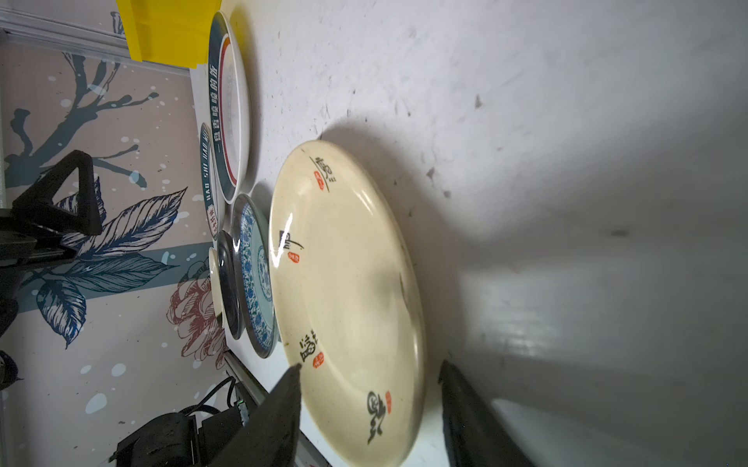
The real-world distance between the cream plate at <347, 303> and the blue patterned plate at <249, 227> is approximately 0.186 m.
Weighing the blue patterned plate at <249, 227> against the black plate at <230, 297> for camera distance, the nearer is the blue patterned plate.
